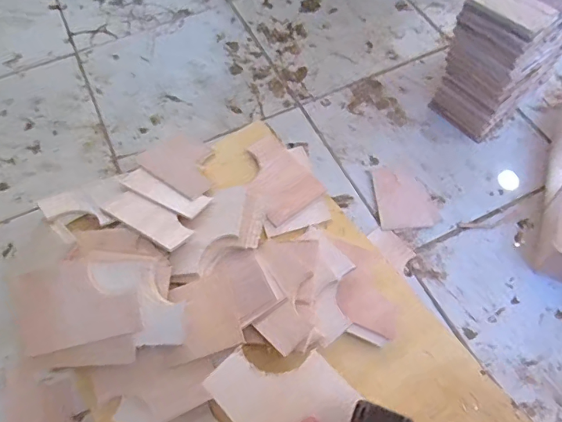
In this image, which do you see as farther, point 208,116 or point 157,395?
point 208,116

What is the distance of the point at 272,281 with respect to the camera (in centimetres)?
41.0

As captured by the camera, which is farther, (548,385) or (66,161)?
(66,161)

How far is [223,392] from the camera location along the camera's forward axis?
0.30 metres

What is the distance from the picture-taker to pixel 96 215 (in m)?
0.45

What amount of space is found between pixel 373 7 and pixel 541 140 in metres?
0.38

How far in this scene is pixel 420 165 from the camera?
663 millimetres

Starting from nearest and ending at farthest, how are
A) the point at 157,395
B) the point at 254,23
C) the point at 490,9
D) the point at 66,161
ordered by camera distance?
1. the point at 157,395
2. the point at 490,9
3. the point at 66,161
4. the point at 254,23

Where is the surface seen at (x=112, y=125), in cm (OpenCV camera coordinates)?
(-27.1, -13.8, 72.1)

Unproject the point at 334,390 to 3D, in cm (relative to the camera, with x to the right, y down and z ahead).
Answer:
(3.6, 12.0, 30.0)

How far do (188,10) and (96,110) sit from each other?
0.899 feet

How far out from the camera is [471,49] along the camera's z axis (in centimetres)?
58.5

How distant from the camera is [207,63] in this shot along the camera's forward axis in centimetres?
78.2

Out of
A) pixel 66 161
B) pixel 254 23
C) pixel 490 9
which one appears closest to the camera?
pixel 490 9

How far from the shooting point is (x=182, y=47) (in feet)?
2.64

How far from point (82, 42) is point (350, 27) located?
491 mm

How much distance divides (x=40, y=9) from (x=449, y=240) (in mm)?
849

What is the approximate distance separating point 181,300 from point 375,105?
1.570ft

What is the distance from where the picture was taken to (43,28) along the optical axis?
837 millimetres

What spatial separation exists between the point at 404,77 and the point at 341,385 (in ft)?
1.91

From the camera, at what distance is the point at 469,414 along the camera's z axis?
1.225ft

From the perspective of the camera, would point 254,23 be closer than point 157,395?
No

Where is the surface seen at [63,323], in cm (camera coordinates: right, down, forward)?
(-17.9, 9.3, 37.0)
